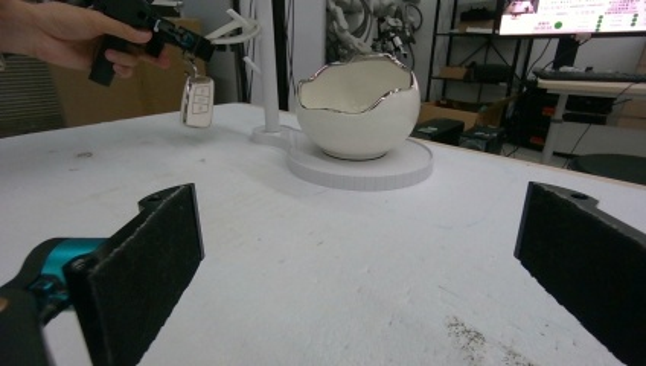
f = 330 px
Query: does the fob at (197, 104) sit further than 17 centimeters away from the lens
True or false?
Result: True.
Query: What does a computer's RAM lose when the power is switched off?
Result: Its stored data
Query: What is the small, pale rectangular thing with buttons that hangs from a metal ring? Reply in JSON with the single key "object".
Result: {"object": "key fob"}
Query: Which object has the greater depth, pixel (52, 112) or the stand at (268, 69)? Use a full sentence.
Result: Comparing the stand at (268, 69) and pixel (52, 112), the more distant object is pixel (52, 112).
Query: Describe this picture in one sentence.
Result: Seen between two black gripper jaws, a white table holds a cracked-eggshell-shaped bowl on a round base, while a hand at the upper left holds a black device near a hanging key fob, with shelves and a screen in the background.
